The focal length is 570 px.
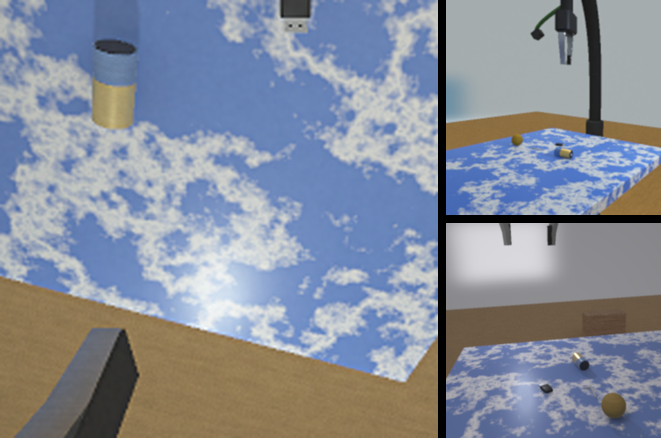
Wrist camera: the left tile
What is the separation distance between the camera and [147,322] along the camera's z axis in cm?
153.2

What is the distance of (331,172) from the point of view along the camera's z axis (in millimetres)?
406

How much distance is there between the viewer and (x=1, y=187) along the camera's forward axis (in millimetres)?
454

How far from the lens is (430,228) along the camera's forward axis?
0.420 m

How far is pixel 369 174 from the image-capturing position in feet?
1.320

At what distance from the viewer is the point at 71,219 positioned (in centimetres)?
46.2

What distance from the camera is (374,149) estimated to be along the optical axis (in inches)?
15.40
